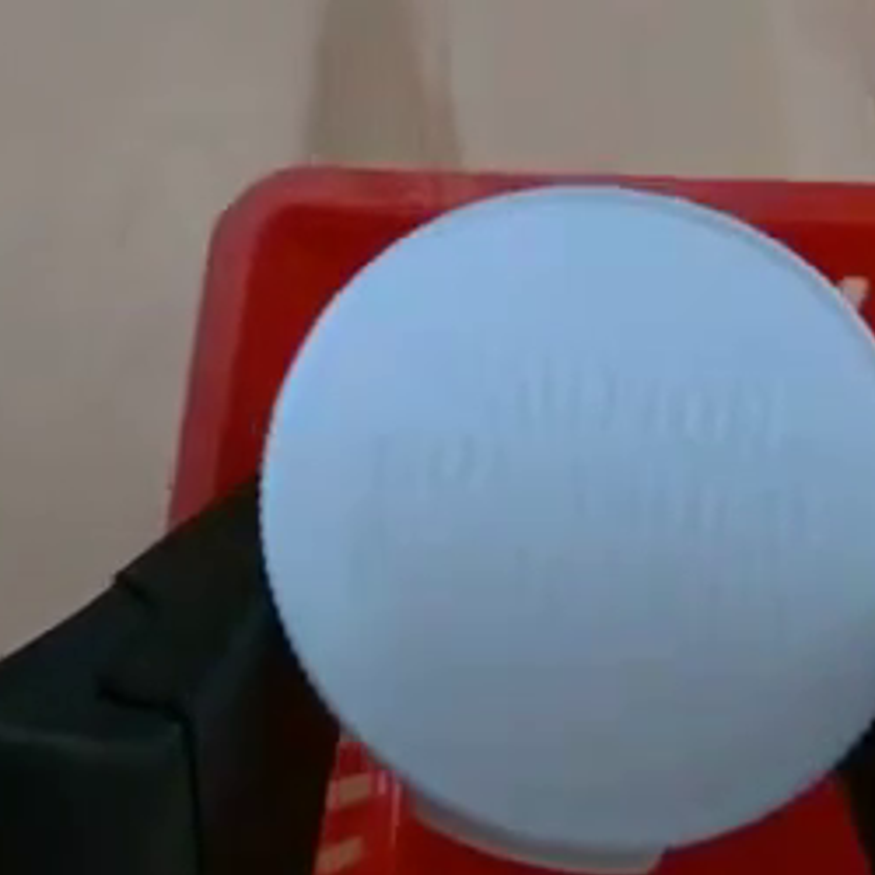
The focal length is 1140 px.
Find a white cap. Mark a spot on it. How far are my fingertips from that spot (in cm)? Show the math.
Where the fingertips would meet: at (582, 475), depth ≈ 10.9 cm
White cap: at (603, 488), depth ≈ 7.5 cm
Ahead = object depth - fingertip depth = 7.5 - 10.9 = -3.4 cm
Right of the fingertips ≈ -0.2 cm
Down from the fingertips ≈ -0.5 cm
Straight-line distance = √(ahead² + right² + down²) = √((-3.4)² + (-0.2)² + (-0.5)²) = 3.4 cm
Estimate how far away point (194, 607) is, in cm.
7.1
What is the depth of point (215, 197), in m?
0.176
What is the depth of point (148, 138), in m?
0.180
